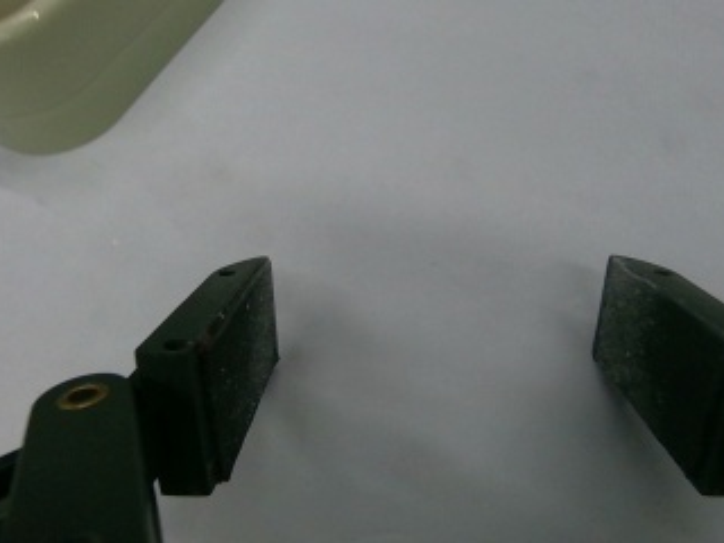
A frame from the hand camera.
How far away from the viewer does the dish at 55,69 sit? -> About 13.0 cm
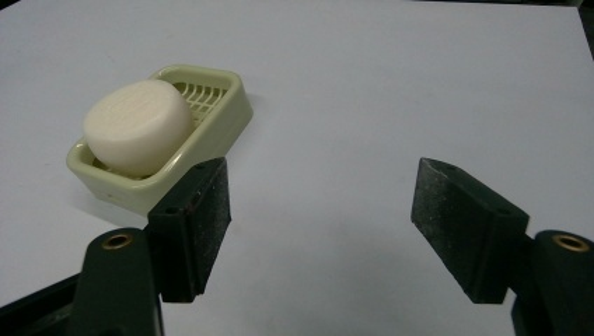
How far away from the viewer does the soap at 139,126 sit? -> About 18.2 cm
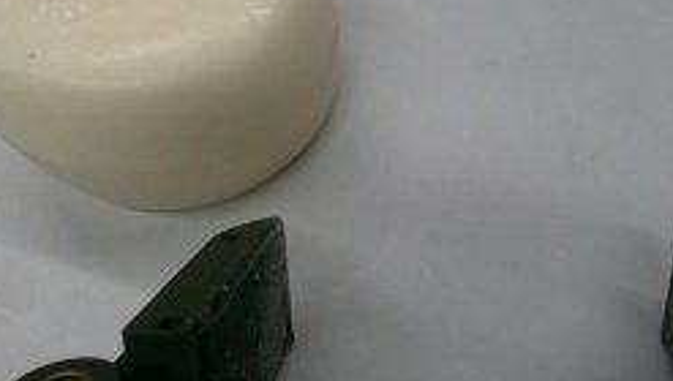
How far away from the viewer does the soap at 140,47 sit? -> About 9.6 cm
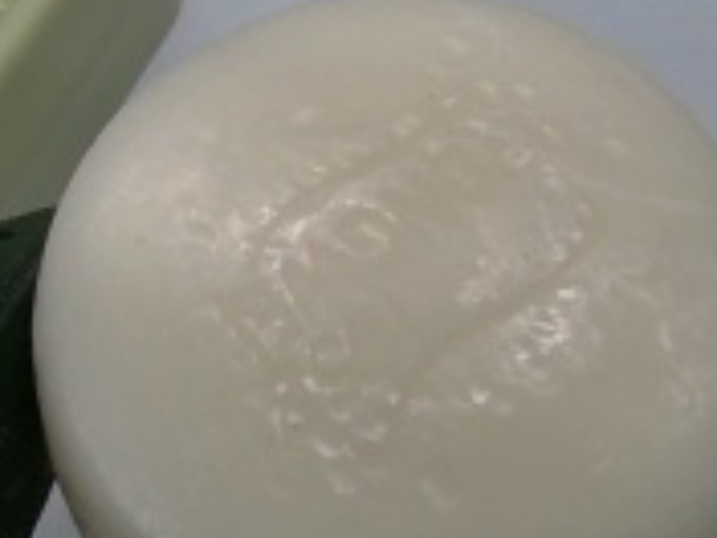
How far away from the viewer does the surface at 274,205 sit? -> About 6.6 cm
